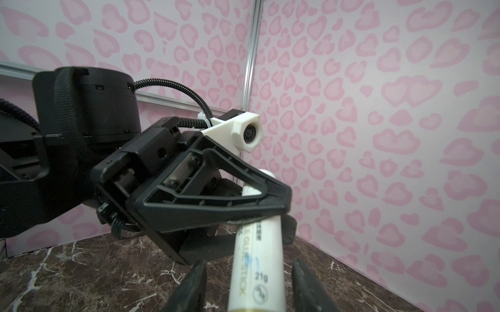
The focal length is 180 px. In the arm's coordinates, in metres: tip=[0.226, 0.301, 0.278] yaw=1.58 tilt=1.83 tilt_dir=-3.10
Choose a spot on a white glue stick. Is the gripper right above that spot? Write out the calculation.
White glue stick: pixel (259, 241)
Going straight down, the gripper lands at: (246, 256)
Gap right in the picture ≈ 0.005 m
Gap up in the picture ≈ -0.004 m
Picture right, in the arm's axes = (cos(yaw), sin(yaw)) = (cos(1.58), sin(1.58)) = (-0.009, 1.000)
Picture up, in the arm's axes = (-sin(yaw), cos(yaw)) = (-1.000, -0.009)
Move = gap right × picture right + gap up × picture up = 0.005 × (-0.009, 1.000) + (-0.004) × (-1.000, -0.009) = (0.004, 0.005) m
Goal = tip + move = (0.226, 0.301) + (0.004, 0.005) = (0.230, 0.306) m
Length of the move = √(0.004² + 0.005²) = 0.006 m
Lined up (within 0.02 m)? 0.006 < 0.02, so yes
